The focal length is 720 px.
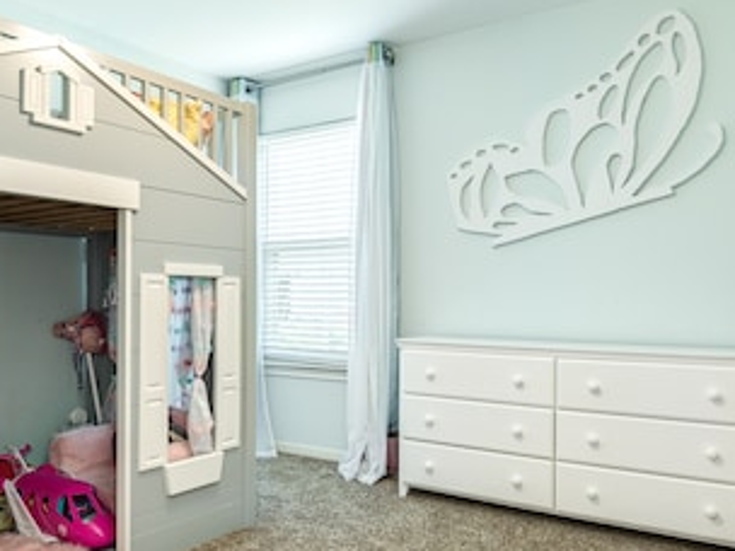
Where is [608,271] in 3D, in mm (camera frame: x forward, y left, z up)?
(3793, -1143, 11)

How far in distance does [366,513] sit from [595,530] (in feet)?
3.31

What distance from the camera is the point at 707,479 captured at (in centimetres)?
313

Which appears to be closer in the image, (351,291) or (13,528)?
(13,528)

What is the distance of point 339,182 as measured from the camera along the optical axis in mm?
4570

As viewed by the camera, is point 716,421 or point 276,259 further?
point 276,259

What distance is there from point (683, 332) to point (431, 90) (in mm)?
1841

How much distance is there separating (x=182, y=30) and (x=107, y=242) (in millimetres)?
1271

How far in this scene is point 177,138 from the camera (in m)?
2.82

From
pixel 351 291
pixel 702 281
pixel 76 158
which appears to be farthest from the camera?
pixel 351 291

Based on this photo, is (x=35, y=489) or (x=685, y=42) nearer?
(x=35, y=489)

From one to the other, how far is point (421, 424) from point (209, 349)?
127 centimetres

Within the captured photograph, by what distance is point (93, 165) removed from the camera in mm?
2458

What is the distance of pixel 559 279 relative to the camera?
12.8 feet

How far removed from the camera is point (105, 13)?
12.1 ft

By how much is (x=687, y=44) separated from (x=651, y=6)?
0.28 metres

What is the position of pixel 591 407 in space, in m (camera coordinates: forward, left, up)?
(3.35, -0.95, -0.58)

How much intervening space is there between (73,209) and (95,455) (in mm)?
1090

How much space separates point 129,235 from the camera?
8.56 ft

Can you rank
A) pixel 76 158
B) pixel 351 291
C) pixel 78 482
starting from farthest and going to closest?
pixel 351 291 > pixel 78 482 > pixel 76 158

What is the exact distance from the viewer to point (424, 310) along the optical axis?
4.29 metres

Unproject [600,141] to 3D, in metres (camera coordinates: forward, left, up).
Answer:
(3.80, -1.10, 0.65)

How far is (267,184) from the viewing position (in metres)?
4.82
